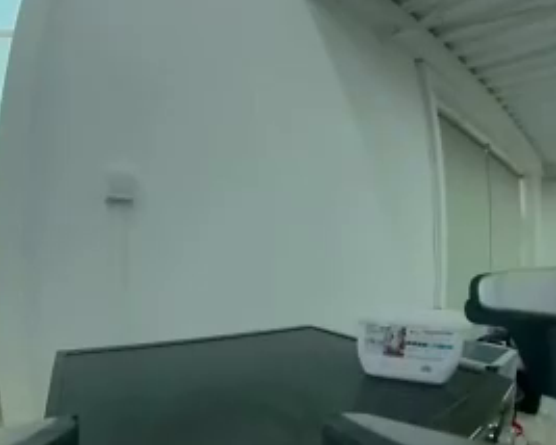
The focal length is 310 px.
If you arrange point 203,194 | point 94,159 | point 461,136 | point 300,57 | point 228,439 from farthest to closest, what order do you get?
point 461,136 > point 300,57 > point 203,194 > point 94,159 > point 228,439

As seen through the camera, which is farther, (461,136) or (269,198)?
(461,136)

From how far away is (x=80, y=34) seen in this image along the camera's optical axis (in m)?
0.795

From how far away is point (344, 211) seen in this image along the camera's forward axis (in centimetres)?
142.5

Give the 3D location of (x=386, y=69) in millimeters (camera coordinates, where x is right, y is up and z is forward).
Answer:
(644, 882, 1777)

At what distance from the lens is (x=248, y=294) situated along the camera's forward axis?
108.7cm

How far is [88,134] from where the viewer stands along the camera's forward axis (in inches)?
31.35

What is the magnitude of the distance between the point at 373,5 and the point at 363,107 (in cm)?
66.3

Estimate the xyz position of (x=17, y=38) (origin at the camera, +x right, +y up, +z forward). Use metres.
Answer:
(-0.731, 0.592, 0.676)

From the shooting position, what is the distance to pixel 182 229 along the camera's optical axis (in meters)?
0.952

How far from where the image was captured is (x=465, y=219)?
264.3 cm

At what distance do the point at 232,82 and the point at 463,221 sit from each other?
233.6 cm

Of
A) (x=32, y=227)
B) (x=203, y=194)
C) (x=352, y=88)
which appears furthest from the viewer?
(x=352, y=88)

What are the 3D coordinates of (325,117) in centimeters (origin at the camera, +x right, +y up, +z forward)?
(21.9, 46.5, 140.5)

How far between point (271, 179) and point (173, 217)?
1.351 feet

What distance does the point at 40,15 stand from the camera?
71.8 centimetres

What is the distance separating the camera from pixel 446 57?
2164 millimetres

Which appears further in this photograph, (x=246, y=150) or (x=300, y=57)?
(x=300, y=57)

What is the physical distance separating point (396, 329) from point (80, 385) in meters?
0.443

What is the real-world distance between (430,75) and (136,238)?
221.1 centimetres

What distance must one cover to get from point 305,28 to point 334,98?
1.177 feet

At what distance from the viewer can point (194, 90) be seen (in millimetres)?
1020

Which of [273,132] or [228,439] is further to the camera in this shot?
[273,132]
